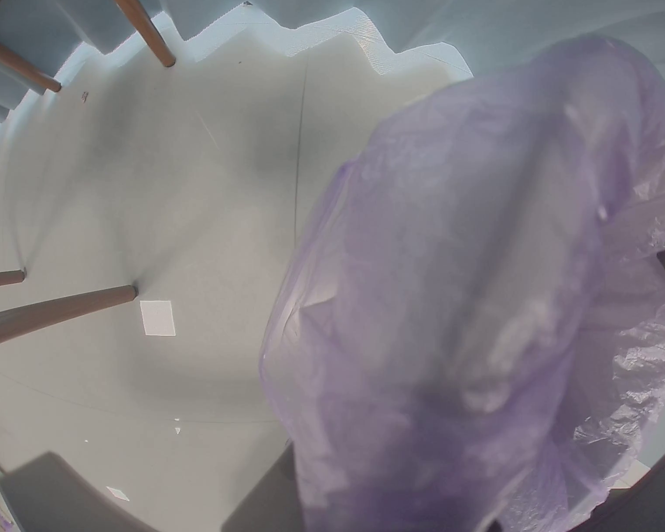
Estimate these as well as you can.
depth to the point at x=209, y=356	38 cm.
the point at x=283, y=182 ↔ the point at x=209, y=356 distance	34 cm.
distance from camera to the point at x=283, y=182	37 cm.
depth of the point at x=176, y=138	32 cm.
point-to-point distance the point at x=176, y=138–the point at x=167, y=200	11 cm.
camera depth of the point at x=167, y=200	33 cm.
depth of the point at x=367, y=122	38 cm.
